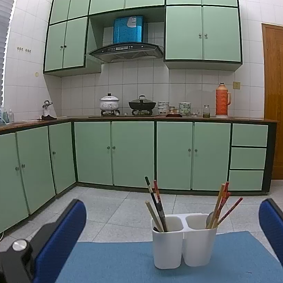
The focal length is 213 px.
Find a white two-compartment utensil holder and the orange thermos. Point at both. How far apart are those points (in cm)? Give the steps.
White two-compartment utensil holder: at (183, 241), depth ≈ 44.2 cm
Orange thermos: at (223, 99), depth ≈ 196.2 cm
Gap in the image plane ≈ 78.4 cm
Depth gap = 196.2 − 44.2 = 152.0 cm
Total distance = √(gap in the image plane² + depth gap²) = √(78.4² + 152.0²) = 171.0 cm
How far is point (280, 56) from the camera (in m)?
2.27
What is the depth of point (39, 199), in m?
1.51
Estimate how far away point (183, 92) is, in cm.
247.3
